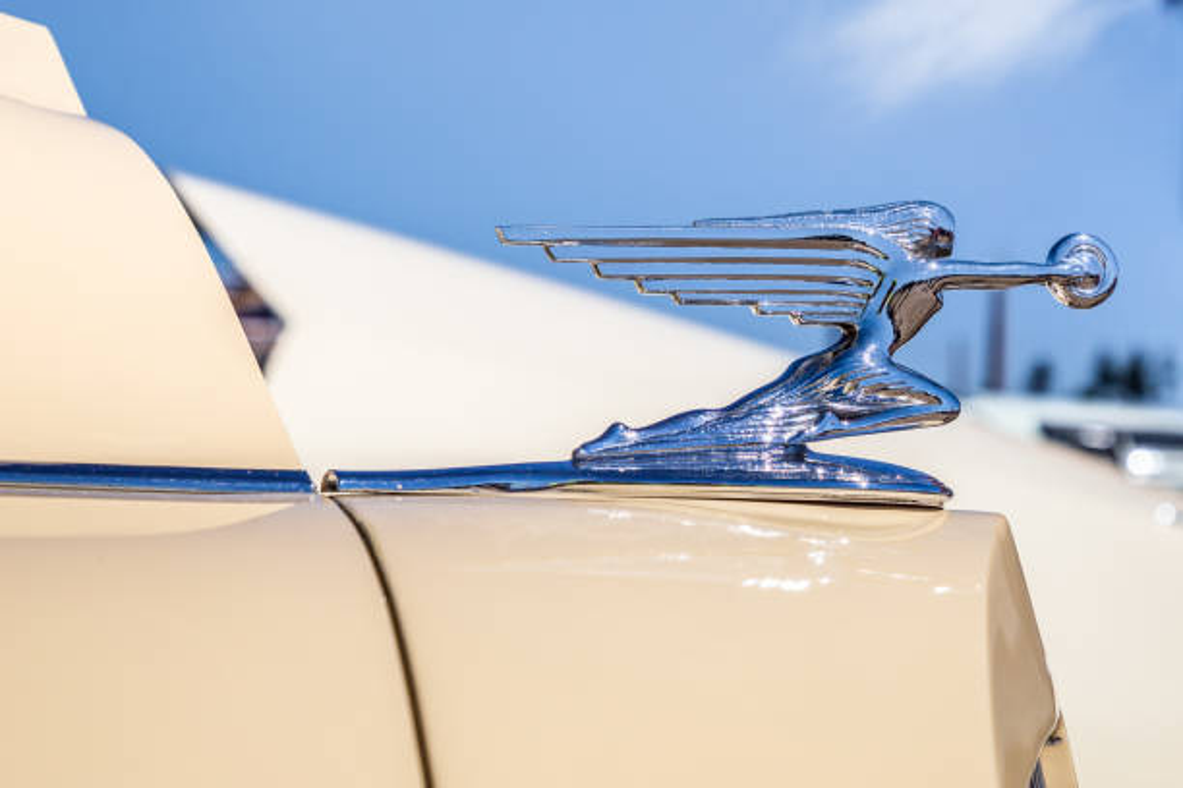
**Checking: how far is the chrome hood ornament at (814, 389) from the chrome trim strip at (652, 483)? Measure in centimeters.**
7.7 cm.

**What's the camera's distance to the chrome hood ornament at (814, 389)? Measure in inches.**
27.1 in.

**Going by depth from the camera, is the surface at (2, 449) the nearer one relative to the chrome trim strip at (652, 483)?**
Yes.

